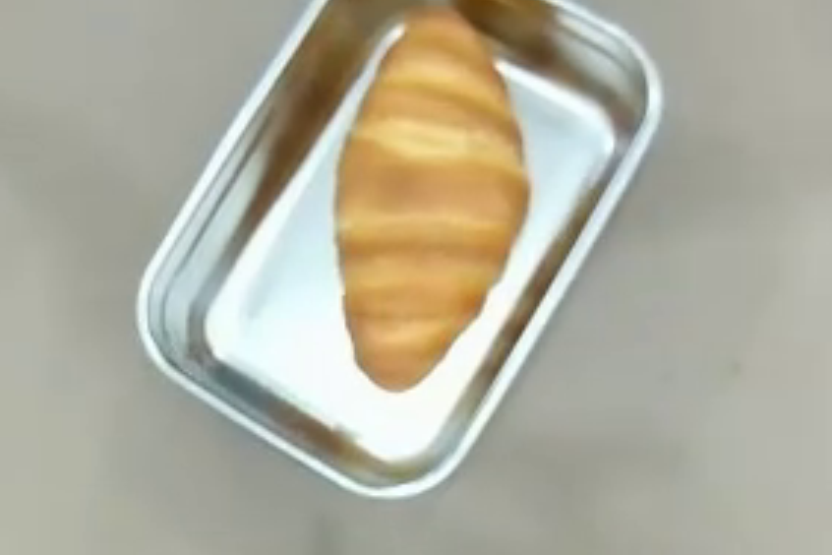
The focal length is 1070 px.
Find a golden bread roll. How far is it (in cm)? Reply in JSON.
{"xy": [435, 181], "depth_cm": 36.4}
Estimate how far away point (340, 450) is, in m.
0.410
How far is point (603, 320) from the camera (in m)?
0.396
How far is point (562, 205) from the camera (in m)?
0.402
